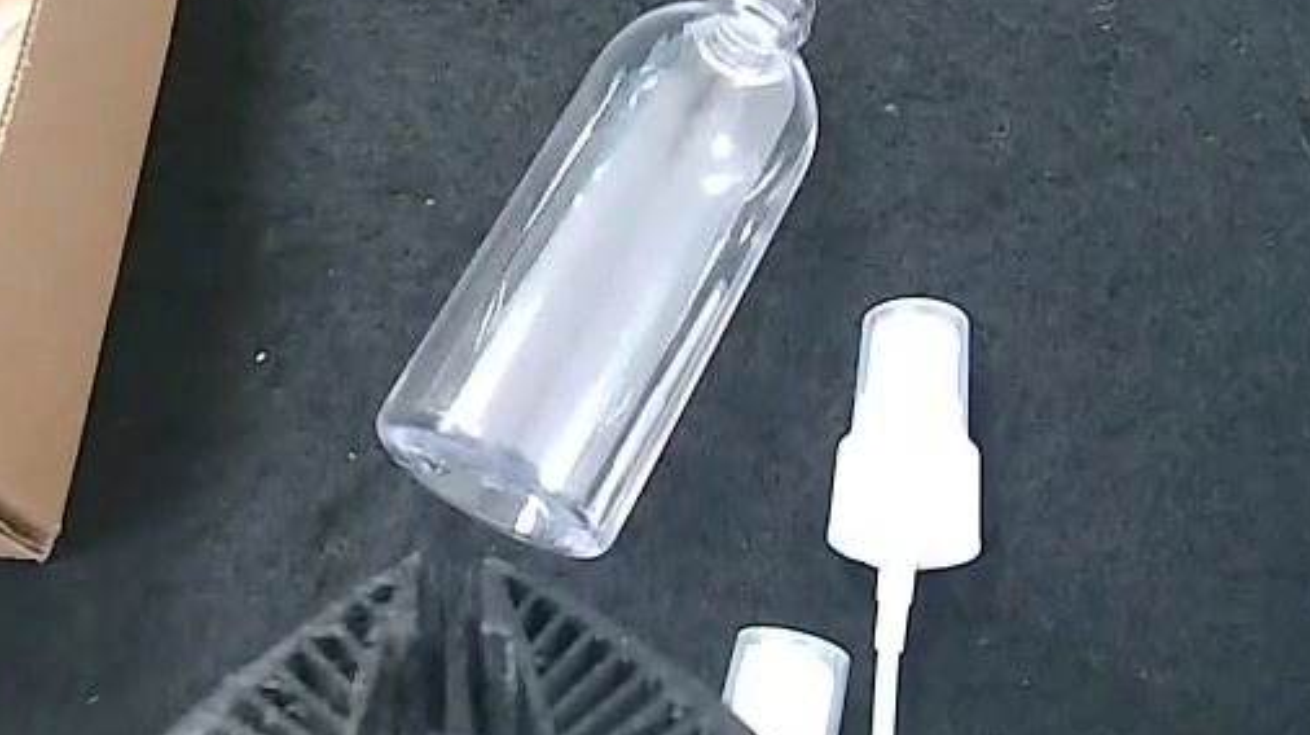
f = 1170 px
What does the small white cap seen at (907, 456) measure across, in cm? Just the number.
1.9
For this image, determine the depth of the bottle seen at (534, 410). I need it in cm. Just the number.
17.8
